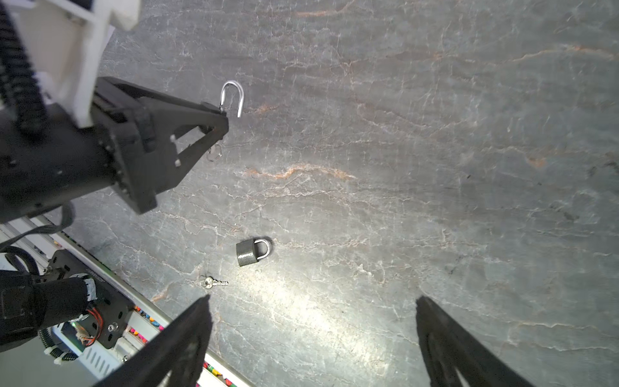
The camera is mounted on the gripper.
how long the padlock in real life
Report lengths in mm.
50 mm

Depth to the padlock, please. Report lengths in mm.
312 mm

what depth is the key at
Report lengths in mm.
332 mm

